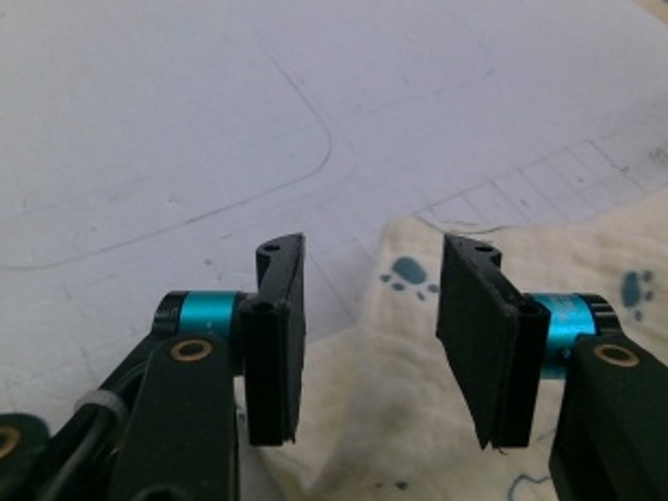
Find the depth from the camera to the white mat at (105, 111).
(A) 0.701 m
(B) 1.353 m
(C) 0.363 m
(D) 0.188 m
(D)
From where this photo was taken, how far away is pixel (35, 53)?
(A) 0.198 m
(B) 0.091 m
(A)
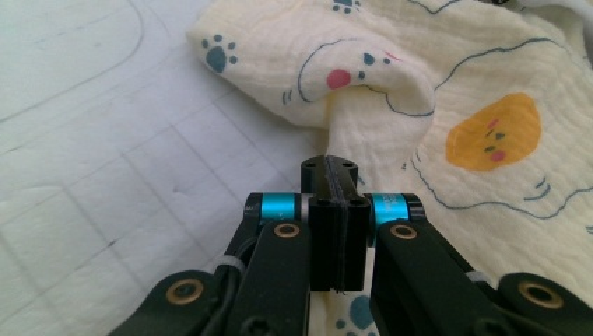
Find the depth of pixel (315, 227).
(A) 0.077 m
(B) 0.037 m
(A)
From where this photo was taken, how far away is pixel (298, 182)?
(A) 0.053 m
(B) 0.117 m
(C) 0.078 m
(B)
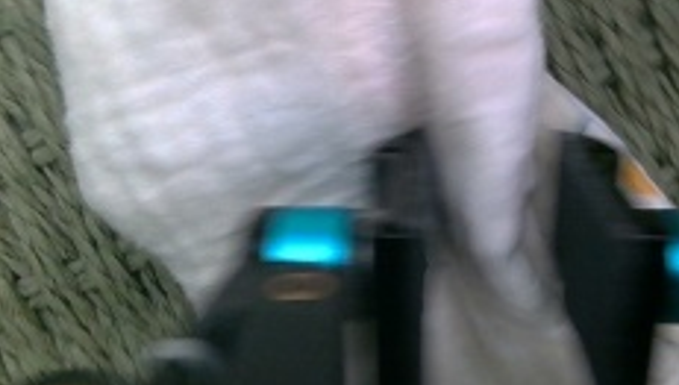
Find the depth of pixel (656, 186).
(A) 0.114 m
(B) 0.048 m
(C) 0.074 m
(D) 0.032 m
(A)
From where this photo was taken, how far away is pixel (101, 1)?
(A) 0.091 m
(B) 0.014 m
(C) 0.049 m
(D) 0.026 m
(A)
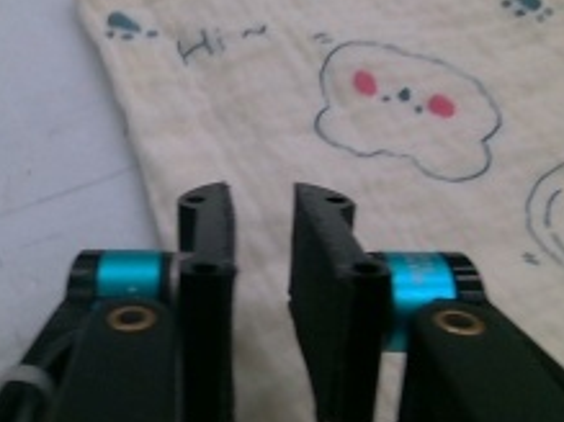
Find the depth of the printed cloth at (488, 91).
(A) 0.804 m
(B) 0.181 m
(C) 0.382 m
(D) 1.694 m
(B)
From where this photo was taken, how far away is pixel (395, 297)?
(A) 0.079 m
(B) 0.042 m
(A)
